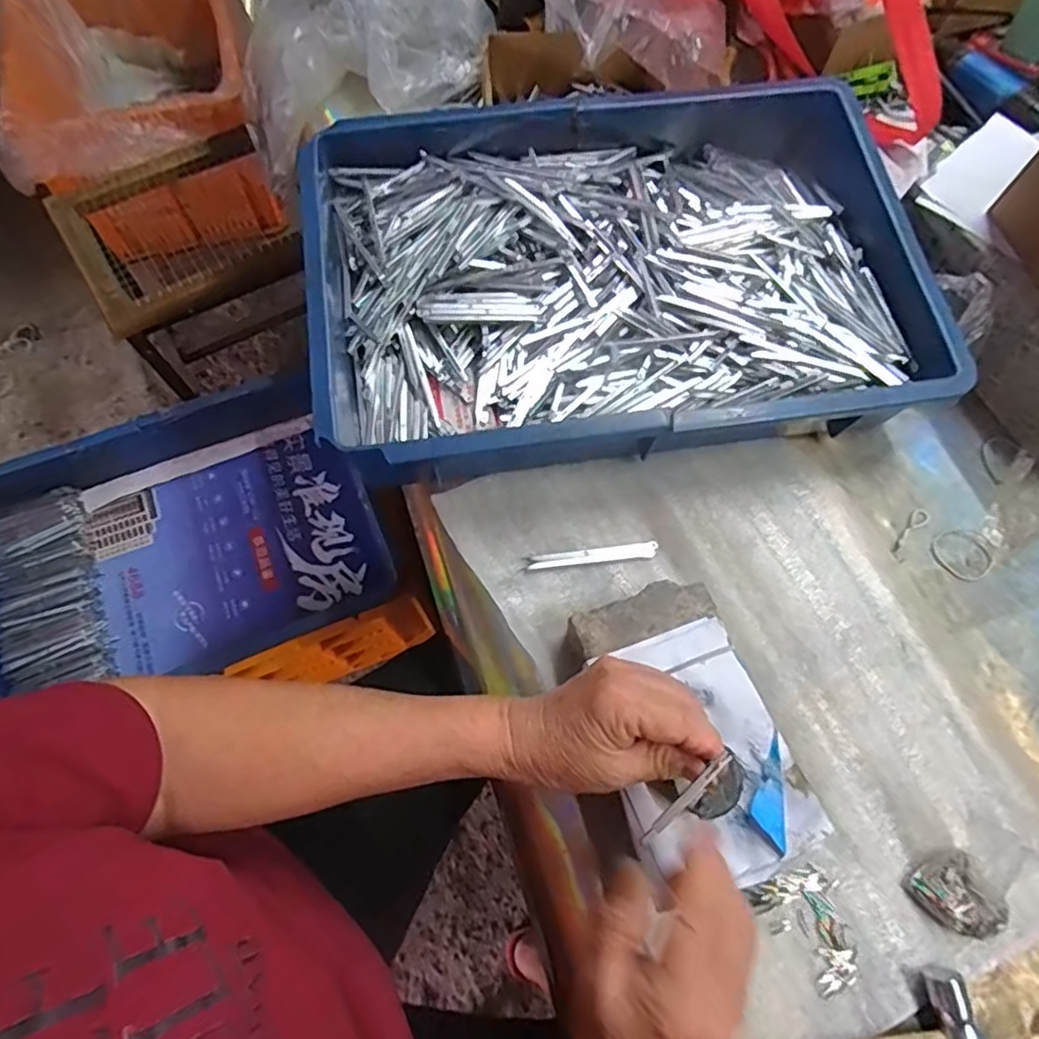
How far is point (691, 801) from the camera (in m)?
0.299
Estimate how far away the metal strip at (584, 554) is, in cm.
45.1
